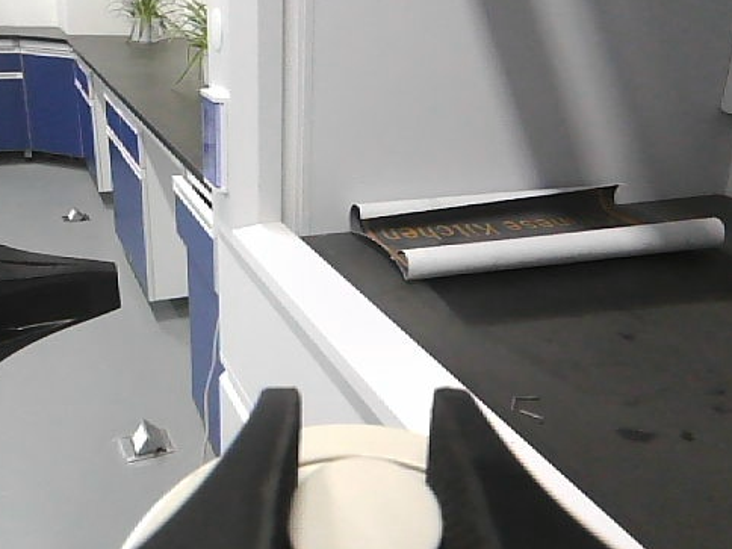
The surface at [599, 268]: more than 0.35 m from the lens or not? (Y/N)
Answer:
Y
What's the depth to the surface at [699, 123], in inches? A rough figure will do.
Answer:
approximately 45 in
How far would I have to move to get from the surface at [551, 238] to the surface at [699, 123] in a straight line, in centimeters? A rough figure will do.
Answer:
approximately 46 cm
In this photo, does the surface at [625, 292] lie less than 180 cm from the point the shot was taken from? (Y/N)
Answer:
Y
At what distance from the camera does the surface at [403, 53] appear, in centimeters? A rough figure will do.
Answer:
approximately 91 cm
